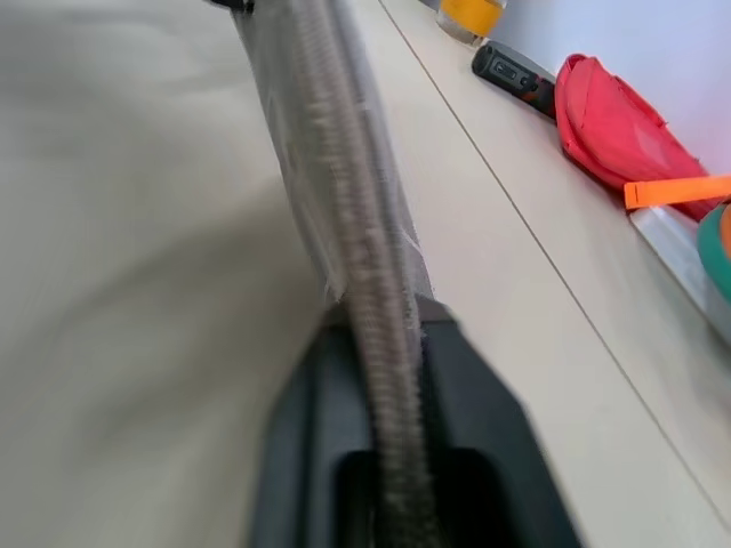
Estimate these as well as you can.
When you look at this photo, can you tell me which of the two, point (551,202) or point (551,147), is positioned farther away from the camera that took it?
point (551,147)
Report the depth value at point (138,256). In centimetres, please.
16.4
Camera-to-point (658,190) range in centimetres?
42.6
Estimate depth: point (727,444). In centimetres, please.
25.1
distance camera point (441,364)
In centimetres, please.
6.5
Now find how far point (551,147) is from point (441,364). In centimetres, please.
49.1
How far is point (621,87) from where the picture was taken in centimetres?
53.7
